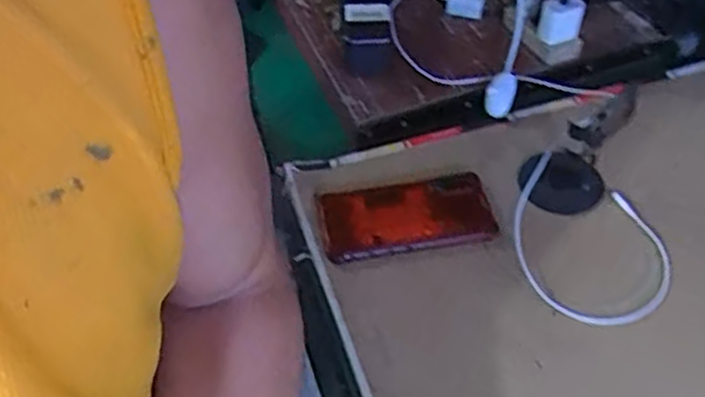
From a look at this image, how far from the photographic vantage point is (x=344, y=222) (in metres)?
0.66

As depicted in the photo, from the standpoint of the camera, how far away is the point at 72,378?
24.8 cm

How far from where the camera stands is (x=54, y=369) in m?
0.24

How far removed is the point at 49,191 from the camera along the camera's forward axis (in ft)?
0.71

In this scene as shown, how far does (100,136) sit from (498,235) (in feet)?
1.54

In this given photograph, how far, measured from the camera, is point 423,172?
0.70 m

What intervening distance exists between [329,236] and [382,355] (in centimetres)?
12.7

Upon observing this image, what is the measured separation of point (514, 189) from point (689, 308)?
0.622 feet

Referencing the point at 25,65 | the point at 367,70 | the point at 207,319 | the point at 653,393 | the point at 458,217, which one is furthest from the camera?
the point at 367,70

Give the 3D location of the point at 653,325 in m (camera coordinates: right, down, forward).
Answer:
(0.261, 0.111, 0.594)

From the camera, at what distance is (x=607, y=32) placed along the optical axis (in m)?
0.86

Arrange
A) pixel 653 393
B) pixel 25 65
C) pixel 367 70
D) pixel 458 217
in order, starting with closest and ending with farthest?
pixel 25 65
pixel 653 393
pixel 458 217
pixel 367 70

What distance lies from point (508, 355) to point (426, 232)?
0.443 feet

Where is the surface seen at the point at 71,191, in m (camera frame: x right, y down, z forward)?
(-0.091, -0.002, 0.222)

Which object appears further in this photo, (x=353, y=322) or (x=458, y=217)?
(x=458, y=217)

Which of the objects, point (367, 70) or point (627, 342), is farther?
point (367, 70)

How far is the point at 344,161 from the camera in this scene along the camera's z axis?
713 mm

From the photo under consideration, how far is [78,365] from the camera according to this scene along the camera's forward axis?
250 millimetres

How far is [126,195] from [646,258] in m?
0.49

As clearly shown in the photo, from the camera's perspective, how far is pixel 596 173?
2.183 feet

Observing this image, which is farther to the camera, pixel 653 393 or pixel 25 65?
pixel 653 393

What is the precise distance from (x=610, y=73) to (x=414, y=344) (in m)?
0.40

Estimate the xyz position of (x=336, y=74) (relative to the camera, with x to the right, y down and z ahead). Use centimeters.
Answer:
(-1.9, -14.1, 77.8)
